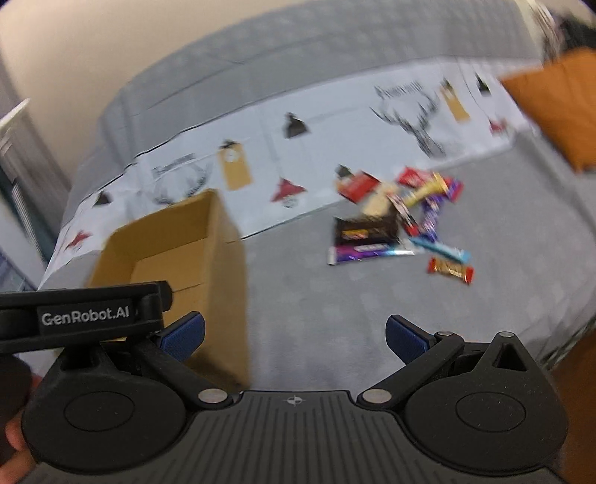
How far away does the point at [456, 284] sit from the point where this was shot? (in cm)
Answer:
37
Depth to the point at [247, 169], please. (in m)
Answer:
0.64
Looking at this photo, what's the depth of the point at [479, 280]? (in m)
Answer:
0.36
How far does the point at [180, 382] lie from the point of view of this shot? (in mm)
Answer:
63
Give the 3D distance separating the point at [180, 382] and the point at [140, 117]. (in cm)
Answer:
81
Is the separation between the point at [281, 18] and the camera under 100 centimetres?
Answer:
Yes
